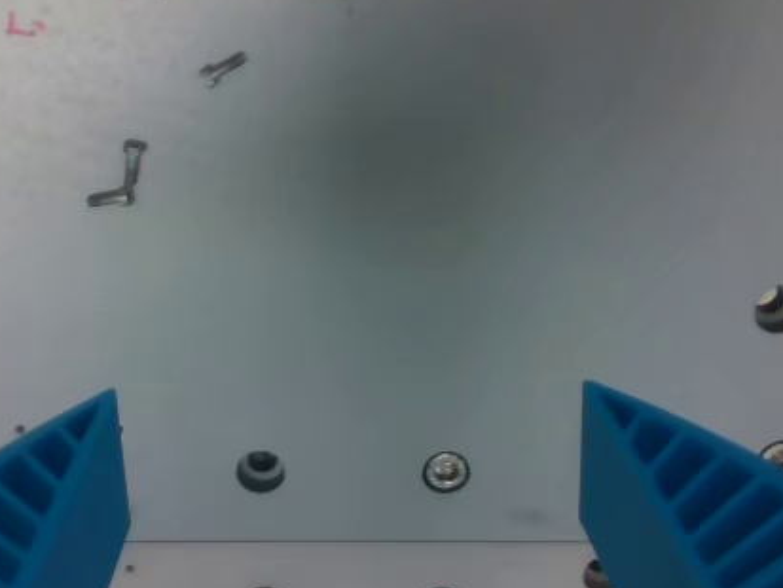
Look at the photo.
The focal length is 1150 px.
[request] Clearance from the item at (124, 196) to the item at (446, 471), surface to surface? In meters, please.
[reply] 0.145 m
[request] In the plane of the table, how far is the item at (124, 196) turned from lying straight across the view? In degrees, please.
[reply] 53°
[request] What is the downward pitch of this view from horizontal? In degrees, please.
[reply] 70°
